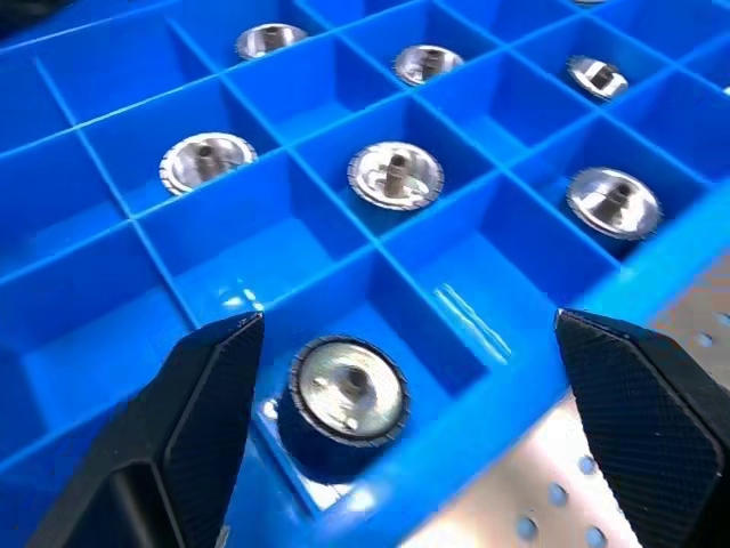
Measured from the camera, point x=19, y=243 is 17 centimeters away.
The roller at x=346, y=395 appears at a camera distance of 12 centimeters.
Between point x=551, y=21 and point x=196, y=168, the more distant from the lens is point x=551, y=21.
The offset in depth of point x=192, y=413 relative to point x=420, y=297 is -7 centimeters.
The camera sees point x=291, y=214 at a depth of 18 centimeters.
